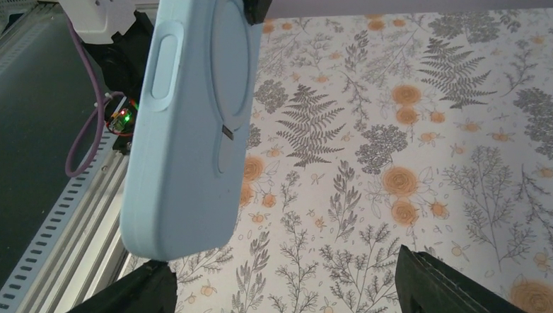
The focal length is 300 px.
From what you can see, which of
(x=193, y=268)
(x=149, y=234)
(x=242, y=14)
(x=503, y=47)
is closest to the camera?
(x=149, y=234)

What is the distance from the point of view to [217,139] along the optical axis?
0.354 ft

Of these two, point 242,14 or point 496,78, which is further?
point 496,78

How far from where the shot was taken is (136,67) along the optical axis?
1.314ft

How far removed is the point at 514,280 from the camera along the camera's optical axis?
0.286m

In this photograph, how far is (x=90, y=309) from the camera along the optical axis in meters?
0.063

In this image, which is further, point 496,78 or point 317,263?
point 496,78

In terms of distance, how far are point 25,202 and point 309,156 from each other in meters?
0.424

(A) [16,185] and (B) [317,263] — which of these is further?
(A) [16,185]

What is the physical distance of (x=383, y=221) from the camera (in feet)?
1.128

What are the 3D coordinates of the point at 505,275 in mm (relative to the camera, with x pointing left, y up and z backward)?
(-229, -118, -290)

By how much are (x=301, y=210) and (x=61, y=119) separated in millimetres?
468

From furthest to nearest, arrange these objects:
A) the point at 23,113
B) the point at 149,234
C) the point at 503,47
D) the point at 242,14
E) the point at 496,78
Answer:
the point at 23,113 → the point at 503,47 → the point at 496,78 → the point at 242,14 → the point at 149,234

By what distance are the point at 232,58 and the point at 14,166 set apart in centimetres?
56.6

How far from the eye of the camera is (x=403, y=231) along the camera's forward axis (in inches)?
13.13

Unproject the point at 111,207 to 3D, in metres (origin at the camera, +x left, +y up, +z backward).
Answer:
(0.230, -0.071, -0.425)

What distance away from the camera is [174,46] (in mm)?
86

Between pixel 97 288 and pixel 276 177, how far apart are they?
25.5 cm

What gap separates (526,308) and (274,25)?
565 mm

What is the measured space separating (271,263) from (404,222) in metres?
0.158

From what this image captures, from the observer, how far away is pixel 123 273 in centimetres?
37.1

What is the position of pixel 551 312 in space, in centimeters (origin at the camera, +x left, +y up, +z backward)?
(-25.3, -14.4, -26.7)

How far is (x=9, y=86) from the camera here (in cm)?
64.2
